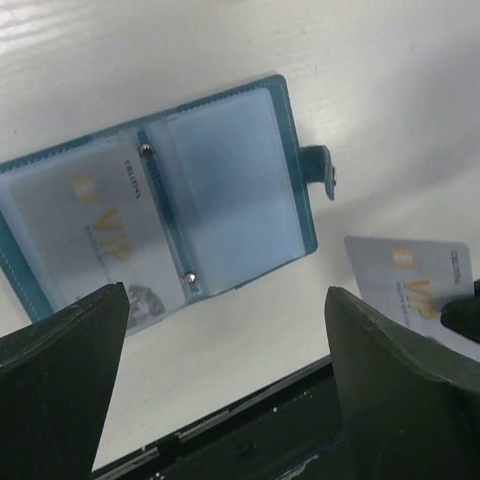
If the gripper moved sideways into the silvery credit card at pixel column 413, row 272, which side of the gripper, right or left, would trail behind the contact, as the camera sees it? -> left
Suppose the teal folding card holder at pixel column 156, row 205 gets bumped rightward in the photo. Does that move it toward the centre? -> yes
